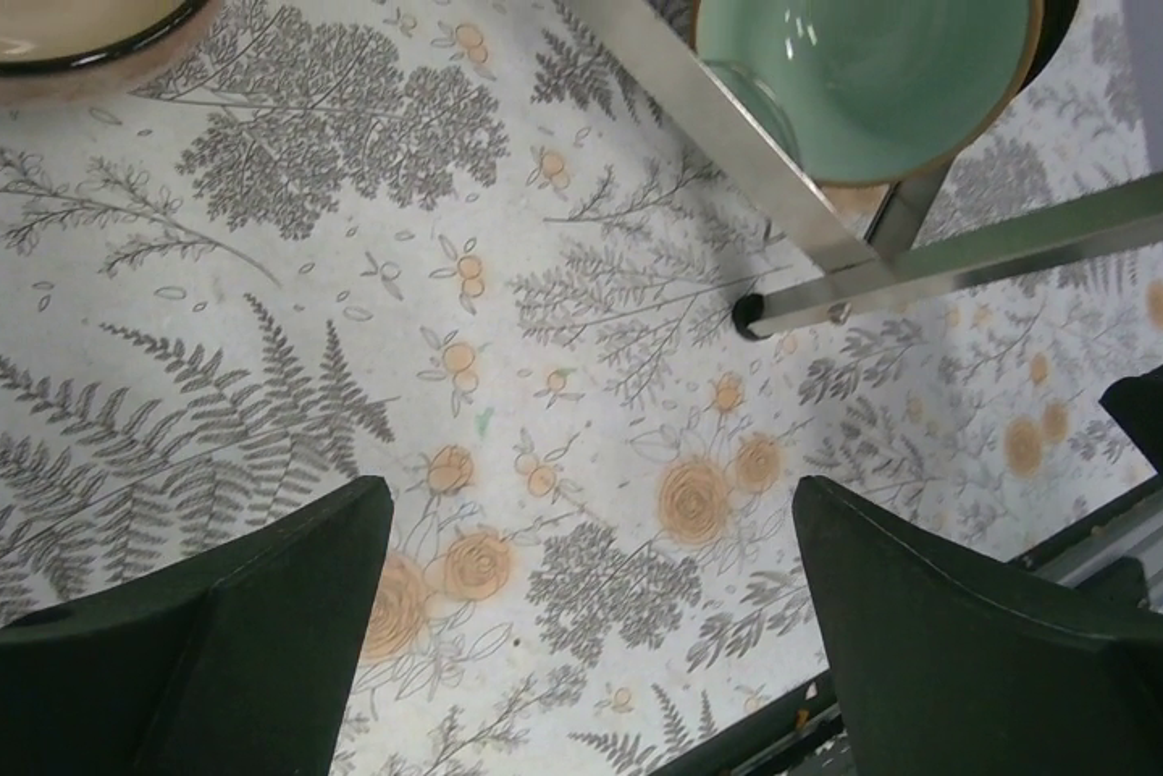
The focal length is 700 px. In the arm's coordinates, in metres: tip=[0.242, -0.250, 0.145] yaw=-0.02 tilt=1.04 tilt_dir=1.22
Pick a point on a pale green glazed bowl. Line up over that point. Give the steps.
Pale green glazed bowl: at (876, 81)
Spot straight below the gripper: (429, 468)
Error right in the picture: about 0.158 m
Error up in the picture: about 0.157 m
Picture right, in the arm's axes = (cos(yaw), sin(yaw)) = (cos(-0.02), sin(-0.02)) = (1.000, -0.020)
Picture up, in the arm's axes = (-sin(yaw), cos(yaw)) = (0.020, 1.000)
Move = error right * picture right + error up * picture up = 0.158 * (1.000, -0.020) + 0.157 * (0.020, 1.000) = (0.161, 0.154) m
Goal = tip + move = (0.242, -0.250) + (0.161, 0.154) = (0.403, -0.096) m
Distance to move = sqrt(0.161^2 + 0.154^2) = 0.223 m
Lined up before the move (within 0.02 m)? 0.223 >= 0.02, so no
